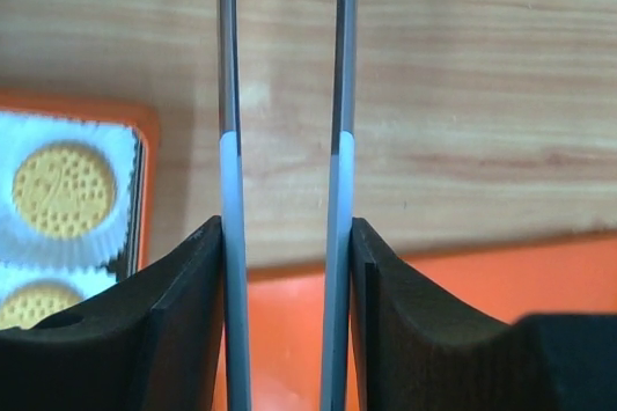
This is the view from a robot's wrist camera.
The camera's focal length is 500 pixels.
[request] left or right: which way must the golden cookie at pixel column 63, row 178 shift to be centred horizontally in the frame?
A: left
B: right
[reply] B
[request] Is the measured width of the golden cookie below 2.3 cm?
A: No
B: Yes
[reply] A
